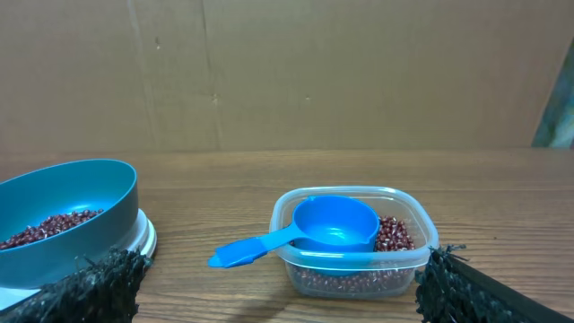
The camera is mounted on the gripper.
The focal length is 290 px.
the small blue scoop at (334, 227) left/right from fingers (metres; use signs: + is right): 0.055
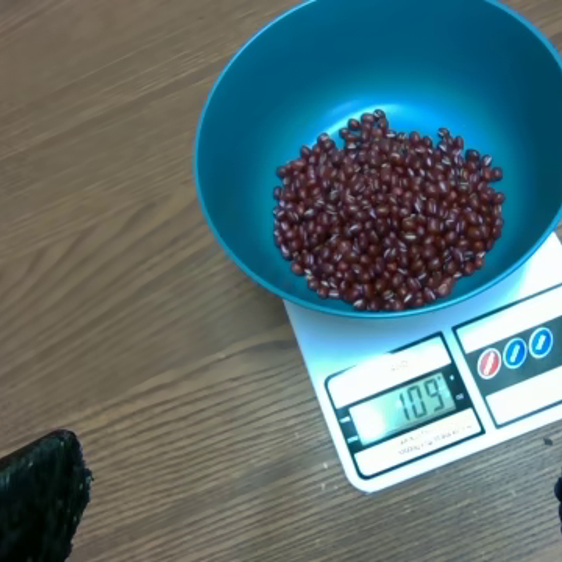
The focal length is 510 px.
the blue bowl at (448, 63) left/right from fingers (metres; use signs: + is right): 0.061
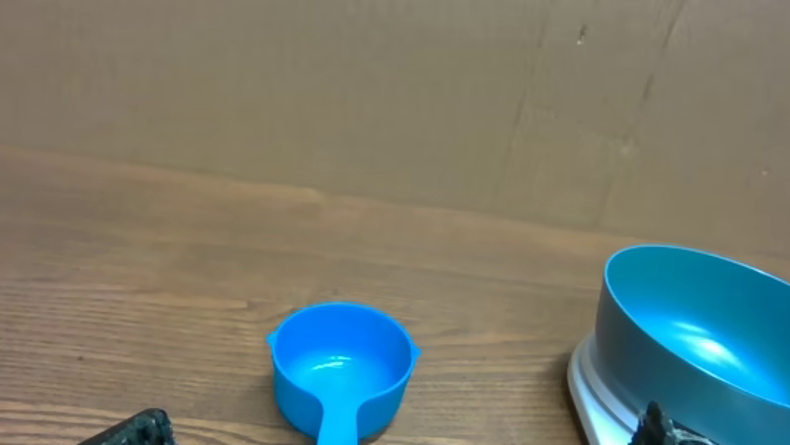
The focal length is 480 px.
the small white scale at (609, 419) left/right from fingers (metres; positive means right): 0.128
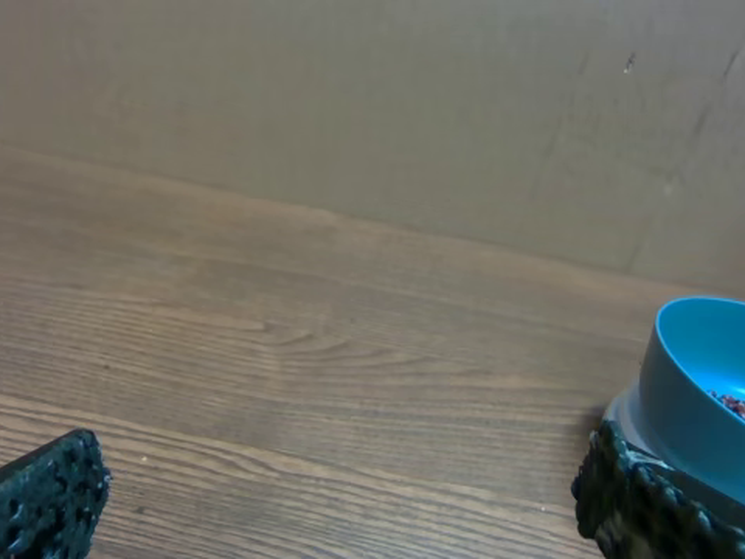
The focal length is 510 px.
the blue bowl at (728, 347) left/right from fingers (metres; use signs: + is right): 0.268
